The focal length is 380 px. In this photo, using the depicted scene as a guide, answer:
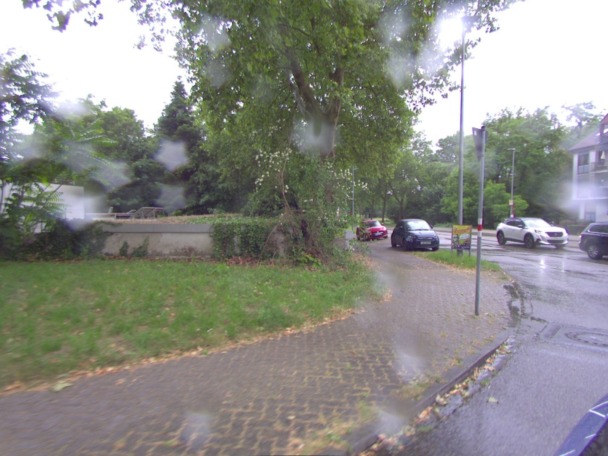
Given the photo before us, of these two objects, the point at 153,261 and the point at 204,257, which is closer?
the point at 153,261

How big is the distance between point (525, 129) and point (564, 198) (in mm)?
11258

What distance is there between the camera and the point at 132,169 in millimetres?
36913

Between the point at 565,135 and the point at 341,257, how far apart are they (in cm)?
5740

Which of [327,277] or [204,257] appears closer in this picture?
[327,277]

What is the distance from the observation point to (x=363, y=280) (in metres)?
8.57

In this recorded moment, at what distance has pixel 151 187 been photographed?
1510 inches

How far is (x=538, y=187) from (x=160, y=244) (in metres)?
53.6

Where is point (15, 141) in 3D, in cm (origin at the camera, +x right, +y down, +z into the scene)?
(-800, -231, 1029)

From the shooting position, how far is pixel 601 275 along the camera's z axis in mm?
10615

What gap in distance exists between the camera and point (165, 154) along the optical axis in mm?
36911

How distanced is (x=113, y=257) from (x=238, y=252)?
3.12 metres

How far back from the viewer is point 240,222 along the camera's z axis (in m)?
9.70

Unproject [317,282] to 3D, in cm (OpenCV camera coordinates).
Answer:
(27, 104, 753)

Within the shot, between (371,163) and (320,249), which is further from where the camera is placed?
(371,163)

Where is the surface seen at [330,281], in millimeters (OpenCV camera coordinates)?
(521, 1038, 7614)

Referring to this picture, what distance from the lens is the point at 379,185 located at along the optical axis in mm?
72704

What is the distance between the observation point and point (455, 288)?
28.0ft

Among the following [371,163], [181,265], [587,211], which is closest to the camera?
[181,265]

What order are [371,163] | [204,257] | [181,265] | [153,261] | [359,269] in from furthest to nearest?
[371,163], [359,269], [204,257], [153,261], [181,265]

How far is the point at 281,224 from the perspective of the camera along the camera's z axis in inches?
382

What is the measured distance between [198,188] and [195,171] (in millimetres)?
1622

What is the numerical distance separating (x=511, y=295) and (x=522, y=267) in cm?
516
